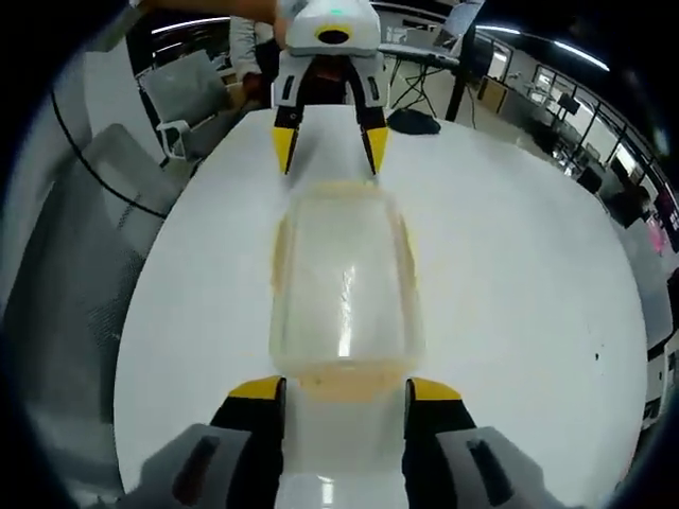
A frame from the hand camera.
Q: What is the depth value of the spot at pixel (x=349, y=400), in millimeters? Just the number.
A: 137
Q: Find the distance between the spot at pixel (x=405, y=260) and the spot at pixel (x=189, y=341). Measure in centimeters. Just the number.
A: 20.1
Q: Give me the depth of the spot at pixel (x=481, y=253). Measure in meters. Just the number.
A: 0.199
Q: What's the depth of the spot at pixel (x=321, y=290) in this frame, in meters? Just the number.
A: 0.176
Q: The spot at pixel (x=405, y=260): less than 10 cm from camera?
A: No
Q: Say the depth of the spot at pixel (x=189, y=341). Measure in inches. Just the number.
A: 5.9
